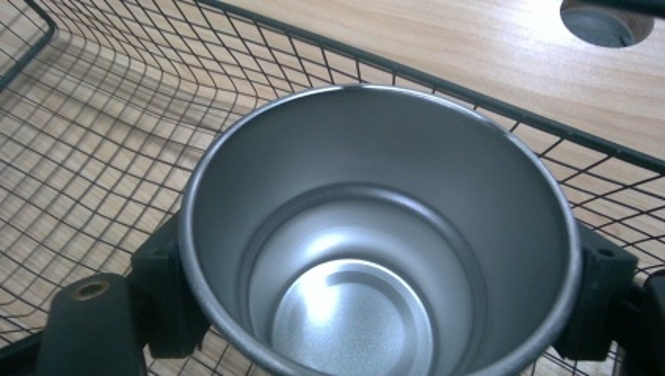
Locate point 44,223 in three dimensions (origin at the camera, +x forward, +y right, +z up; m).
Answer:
(0.182, -0.155, -0.019)

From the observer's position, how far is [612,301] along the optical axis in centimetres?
6.5

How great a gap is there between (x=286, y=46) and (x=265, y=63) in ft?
0.057

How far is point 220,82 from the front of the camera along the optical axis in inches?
8.12

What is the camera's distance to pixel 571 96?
184 mm

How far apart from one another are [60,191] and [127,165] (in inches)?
1.56

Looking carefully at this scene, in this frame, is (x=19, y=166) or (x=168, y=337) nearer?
(x=168, y=337)

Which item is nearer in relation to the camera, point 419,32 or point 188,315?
point 188,315

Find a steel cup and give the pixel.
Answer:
(377, 235)

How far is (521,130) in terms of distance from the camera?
179 millimetres

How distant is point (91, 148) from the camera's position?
19.7cm

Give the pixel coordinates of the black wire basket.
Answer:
[96,141]

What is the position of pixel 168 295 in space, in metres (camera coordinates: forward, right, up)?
(0.066, -0.032, -0.021)

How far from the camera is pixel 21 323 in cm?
16.4

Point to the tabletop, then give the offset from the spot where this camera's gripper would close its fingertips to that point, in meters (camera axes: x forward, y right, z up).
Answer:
(439,38), offset (0.093, 0.057, 0.097)

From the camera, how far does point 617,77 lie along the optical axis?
186 millimetres

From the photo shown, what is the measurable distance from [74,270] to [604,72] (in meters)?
0.301

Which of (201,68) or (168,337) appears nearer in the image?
(168,337)

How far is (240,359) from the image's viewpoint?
147 mm

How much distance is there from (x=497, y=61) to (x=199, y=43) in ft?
0.605
